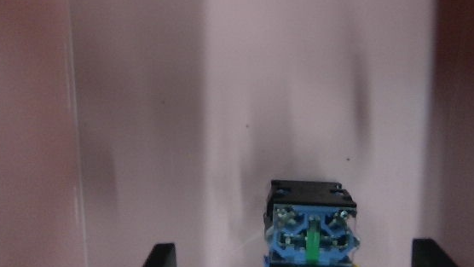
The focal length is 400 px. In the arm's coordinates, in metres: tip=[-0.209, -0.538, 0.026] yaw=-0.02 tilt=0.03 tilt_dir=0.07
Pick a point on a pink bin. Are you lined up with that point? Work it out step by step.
Pink bin: pixel (37, 115)
Where the gripper would land: (291, 250)
Gap right in the image ≈ -0.095 m
Gap up in the image ≈ 0.058 m
Image right, in the arm's axes = (cos(yaw), sin(yaw)) = (cos(-0.02), sin(-0.02)) = (1.000, -0.020)
Image up, in the arm's axes = (-sin(yaw), cos(yaw)) = (0.020, 1.000)
Move = gap right × image right + gap up × image up = -0.095 × (1.000, -0.020) + 0.058 × (0.020, 1.000) = (-0.094, 0.060) m
Goal = tip + move = (-0.209, -0.538) + (-0.094, 0.060) = (-0.303, -0.478) m
Distance to move = √((-0.094)² + 0.060²) = 0.112 m
Lined up (within 0.02 m)? 0.112 ≥ 0.02, so no
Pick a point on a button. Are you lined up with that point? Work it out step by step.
Button: pixel (312, 239)
Where the gripper would land: (291, 250)
Gap right in the image ≈ 0.007 m
Gap up in the image ≈ 0.009 m
Image right, in the arm's axes = (cos(yaw), sin(yaw)) = (cos(-0.02), sin(-0.02)) = (1.000, -0.020)
Image up, in the arm's axes = (-sin(yaw), cos(yaw)) = (0.020, 1.000)
Move = gap right × image right + gap up × image up = 0.007 × (1.000, -0.020) + 0.009 × (0.020, 1.000) = (0.007, 0.009) m
Goal = tip + move = (-0.209, -0.538) + (0.007, 0.009) = (-0.202, -0.529) m
Distance to move = √(0.007² + 0.009²) = 0.011 m
Lined up (within 0.02 m)? 0.011 < 0.02, so yes
